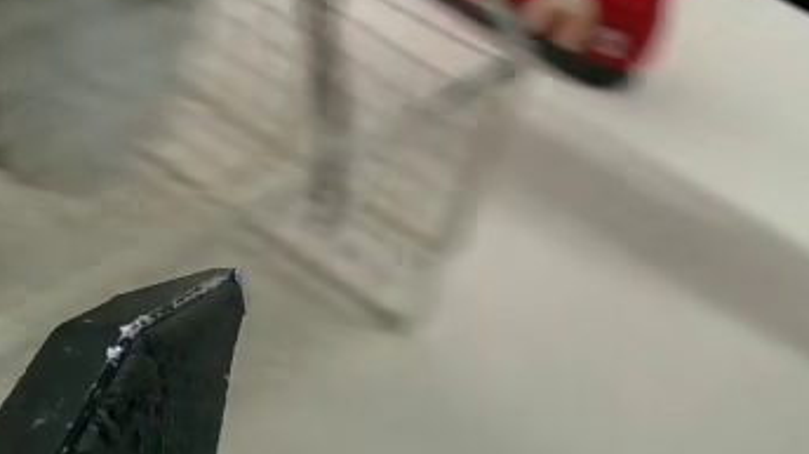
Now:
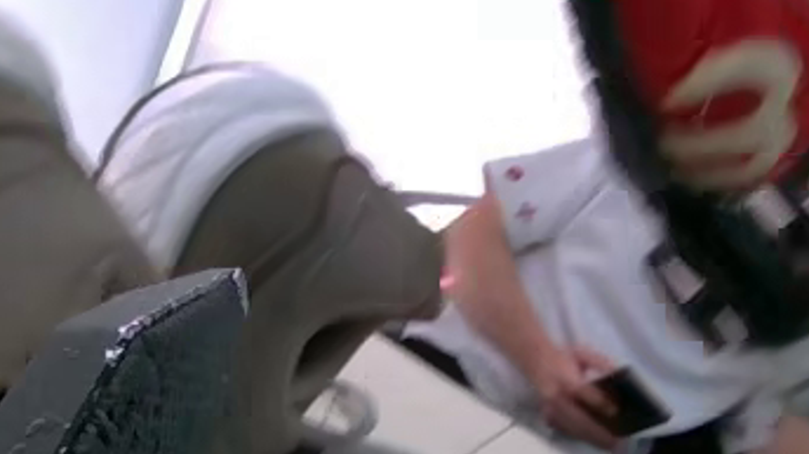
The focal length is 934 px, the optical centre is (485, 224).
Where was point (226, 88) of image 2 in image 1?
out of view
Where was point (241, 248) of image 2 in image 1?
out of view
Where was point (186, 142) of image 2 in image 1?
out of view
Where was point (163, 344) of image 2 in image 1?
on the gripper
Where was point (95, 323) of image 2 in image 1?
on the gripper
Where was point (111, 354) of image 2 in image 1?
on the gripper
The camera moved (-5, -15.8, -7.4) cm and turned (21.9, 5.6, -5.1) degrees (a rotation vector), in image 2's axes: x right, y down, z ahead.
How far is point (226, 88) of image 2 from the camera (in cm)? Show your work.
Same point in image 1: out of view, so can't triangulate
Depth ≈ 28.3 cm
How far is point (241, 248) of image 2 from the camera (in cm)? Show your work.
Same point in image 1: out of view, so can't triangulate
Depth ≈ 27.0 cm
